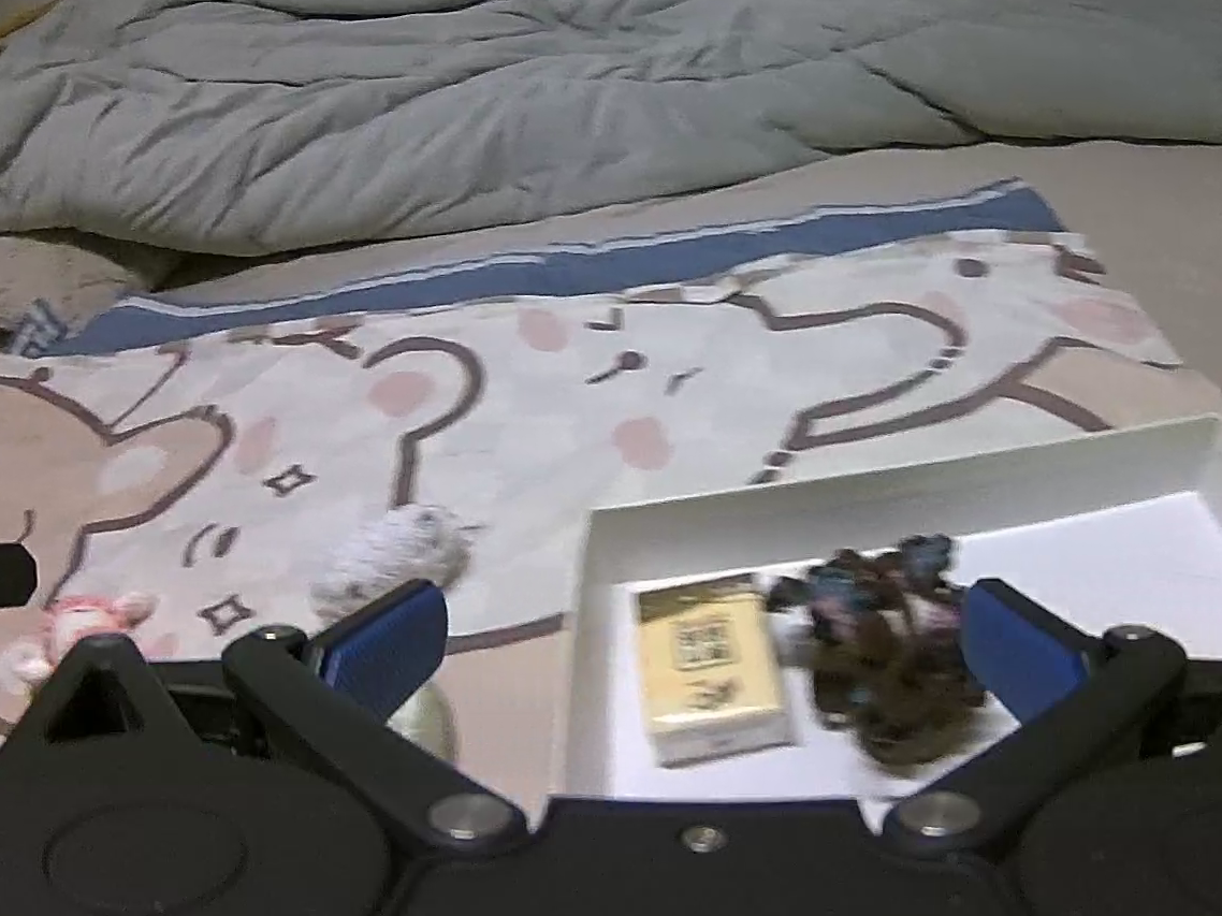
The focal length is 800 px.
the white shallow box seen at (1219,456) distance to camera ... 34 cm
the yellow card pack seen at (708,662) grasp width ... 5 cm
